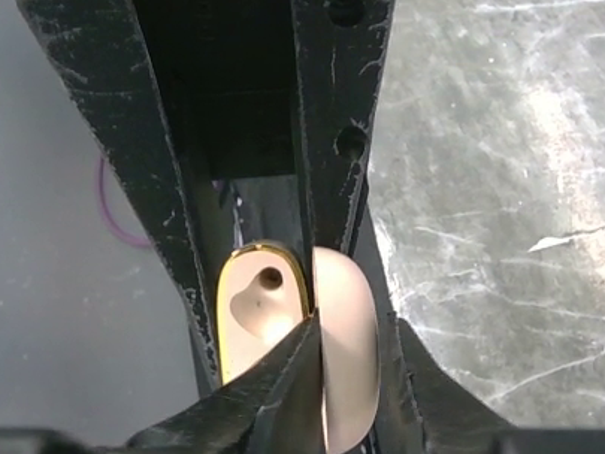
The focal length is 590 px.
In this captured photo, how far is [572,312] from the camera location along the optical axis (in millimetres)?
360

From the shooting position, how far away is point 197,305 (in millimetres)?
159

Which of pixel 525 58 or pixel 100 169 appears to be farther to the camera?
pixel 100 169

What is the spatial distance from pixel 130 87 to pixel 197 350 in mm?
347

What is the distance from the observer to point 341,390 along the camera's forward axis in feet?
0.461

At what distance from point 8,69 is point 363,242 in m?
0.425

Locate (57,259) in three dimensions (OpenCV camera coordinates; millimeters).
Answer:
(-211, 29, 536)

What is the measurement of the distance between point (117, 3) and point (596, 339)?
1.114 feet

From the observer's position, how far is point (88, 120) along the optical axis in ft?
0.452

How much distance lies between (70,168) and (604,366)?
47.2 cm

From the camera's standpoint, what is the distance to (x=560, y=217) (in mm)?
381

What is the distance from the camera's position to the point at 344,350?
139mm

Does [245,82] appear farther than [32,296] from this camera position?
No

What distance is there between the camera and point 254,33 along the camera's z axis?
0.475 ft

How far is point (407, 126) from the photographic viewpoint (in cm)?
44.5

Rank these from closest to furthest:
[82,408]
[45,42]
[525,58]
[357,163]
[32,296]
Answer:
[45,42], [357,163], [525,58], [82,408], [32,296]

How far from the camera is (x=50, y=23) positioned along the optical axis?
12.2 cm

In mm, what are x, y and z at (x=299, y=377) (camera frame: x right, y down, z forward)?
(0, 31, 122)

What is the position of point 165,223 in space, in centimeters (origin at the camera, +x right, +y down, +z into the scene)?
(-3.4, -0.1, 15.2)

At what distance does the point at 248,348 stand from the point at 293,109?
6.3 cm

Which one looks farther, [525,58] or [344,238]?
[525,58]

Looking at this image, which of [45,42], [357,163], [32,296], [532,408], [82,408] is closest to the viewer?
[45,42]

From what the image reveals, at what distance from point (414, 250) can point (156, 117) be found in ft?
0.989
